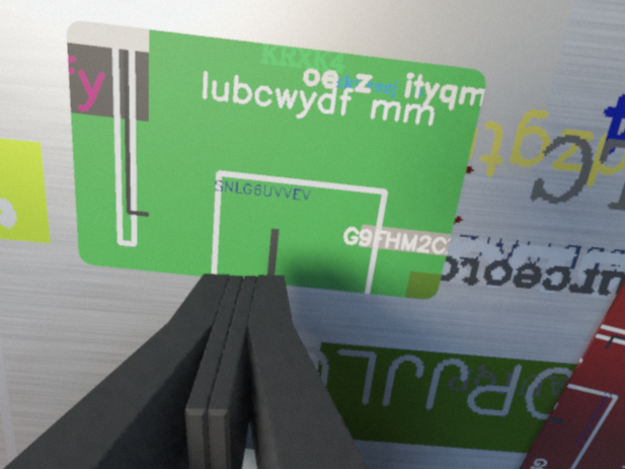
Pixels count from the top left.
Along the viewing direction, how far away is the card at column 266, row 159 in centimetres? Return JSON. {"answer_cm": 11.3}
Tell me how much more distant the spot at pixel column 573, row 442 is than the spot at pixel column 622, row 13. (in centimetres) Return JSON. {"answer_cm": 3.9}
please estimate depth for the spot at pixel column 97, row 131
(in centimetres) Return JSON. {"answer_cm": 11.0}
